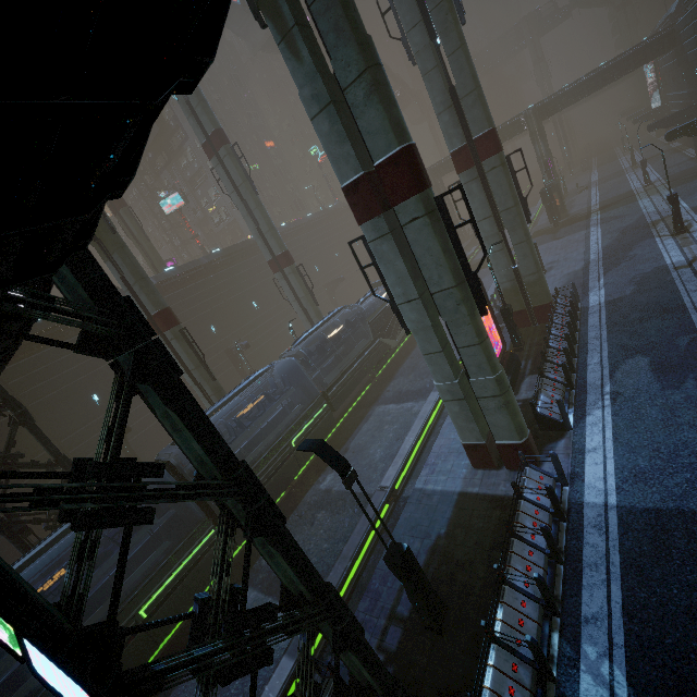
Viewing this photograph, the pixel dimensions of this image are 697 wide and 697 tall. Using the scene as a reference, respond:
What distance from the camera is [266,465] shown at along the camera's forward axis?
53.5 ft

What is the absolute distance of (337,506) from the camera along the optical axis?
15695 mm

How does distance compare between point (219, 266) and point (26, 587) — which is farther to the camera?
point (219, 266)

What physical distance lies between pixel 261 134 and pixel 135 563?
2500 inches

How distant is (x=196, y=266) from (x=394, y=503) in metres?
31.0

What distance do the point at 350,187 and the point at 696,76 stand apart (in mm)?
42761

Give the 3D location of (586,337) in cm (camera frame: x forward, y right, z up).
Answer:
(1622, 1107, 53)

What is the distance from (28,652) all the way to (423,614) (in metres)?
7.70

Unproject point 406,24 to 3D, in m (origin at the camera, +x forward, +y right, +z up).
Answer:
(15.61, 2.61, 14.51)

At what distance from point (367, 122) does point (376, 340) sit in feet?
55.8

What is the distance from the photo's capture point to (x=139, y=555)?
1417 centimetres

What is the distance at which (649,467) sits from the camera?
31.0 ft

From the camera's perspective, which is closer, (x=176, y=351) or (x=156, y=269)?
(x=176, y=351)

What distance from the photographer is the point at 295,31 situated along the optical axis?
818 centimetres

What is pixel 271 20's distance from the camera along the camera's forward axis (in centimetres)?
833

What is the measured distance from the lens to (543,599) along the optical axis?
743 cm

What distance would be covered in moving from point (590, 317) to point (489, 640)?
52.2ft

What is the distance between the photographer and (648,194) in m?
31.2

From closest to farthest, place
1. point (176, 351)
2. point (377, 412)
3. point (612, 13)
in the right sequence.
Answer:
point (176, 351) < point (377, 412) < point (612, 13)

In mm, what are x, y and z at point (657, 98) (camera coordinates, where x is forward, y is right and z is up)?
(50812, 45017, 36442)

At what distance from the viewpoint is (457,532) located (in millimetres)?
10461

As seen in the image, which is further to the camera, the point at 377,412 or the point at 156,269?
the point at 156,269

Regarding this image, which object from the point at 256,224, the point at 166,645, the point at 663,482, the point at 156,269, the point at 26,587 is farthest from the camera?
the point at 156,269
